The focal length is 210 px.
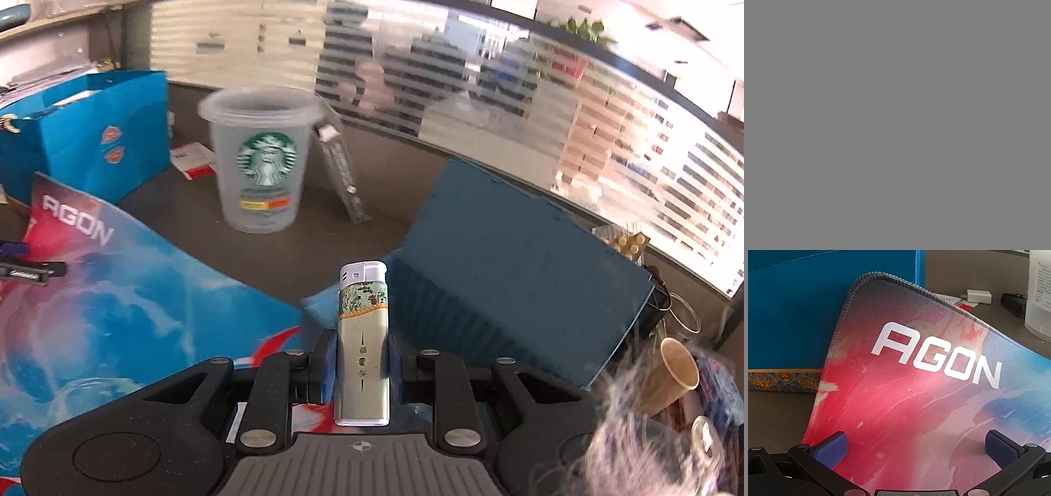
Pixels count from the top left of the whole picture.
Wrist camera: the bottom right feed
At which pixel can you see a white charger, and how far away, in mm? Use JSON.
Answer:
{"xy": [978, 296], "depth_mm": 407}

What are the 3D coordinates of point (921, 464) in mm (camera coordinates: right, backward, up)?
(14, -135, -63)

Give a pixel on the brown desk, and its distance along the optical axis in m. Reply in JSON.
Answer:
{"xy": [748, 418], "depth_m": 0.178}

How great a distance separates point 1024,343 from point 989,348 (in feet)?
0.434

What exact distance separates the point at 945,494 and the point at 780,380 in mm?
198

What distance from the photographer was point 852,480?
127mm

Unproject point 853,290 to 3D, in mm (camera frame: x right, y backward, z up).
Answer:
(-30, -125, 52)

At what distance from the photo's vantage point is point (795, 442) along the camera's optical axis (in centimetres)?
15.6

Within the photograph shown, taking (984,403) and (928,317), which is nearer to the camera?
(928,317)

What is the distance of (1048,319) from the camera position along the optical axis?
0.862 ft

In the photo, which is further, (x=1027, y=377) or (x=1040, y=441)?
(x=1027, y=377)

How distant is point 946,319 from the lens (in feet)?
0.499

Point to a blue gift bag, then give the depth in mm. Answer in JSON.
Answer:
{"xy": [784, 299], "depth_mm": 144}

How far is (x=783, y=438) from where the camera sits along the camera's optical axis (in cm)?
15.8

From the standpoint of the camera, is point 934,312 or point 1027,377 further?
point 1027,377

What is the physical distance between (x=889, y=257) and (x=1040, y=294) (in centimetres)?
26.2

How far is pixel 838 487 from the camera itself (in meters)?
0.065

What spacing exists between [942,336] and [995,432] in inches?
3.22

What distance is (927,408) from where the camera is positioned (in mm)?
175

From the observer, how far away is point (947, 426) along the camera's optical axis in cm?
16.1
